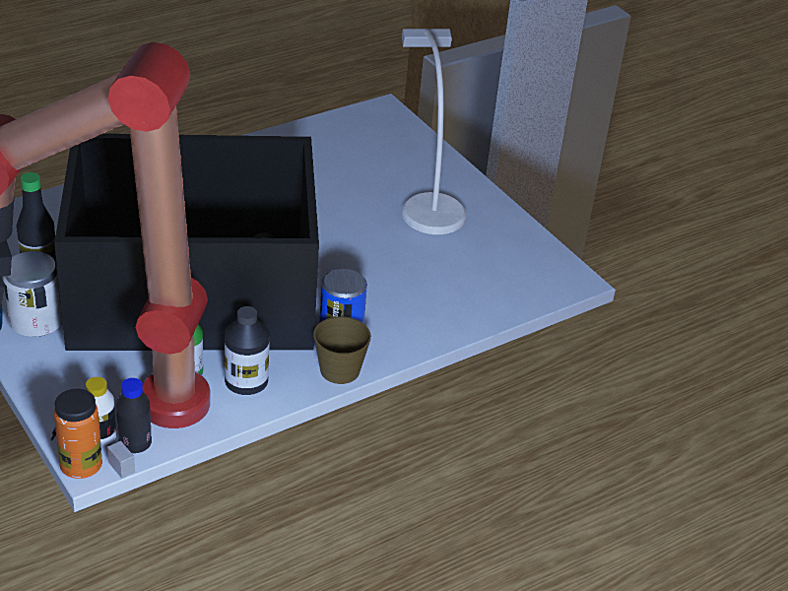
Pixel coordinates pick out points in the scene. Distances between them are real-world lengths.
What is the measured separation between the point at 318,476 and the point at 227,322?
104.7cm

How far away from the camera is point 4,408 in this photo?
10.912ft

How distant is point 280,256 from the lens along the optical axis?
2182 millimetres

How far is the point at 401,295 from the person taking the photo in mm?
2437

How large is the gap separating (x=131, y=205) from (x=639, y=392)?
1580 millimetres

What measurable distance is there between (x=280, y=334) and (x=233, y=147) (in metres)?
0.342

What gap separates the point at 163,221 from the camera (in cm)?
192.7

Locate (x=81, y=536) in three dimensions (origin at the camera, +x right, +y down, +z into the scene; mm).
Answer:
(-676, 521, 3045)

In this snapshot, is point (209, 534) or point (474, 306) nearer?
point (474, 306)

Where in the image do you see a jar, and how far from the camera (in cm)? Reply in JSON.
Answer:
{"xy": [32, 295], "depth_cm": 222.5}

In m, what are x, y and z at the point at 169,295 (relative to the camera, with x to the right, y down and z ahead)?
(-0.320, -0.001, 2.008)

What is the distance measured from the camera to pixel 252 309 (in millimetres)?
2162

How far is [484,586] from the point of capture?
3.021m

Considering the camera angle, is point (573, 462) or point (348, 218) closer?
point (348, 218)

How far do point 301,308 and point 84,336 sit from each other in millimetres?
351

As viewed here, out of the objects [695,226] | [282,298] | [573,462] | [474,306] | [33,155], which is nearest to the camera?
[33,155]

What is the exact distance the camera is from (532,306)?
2441 mm

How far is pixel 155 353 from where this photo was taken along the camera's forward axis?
2093 mm
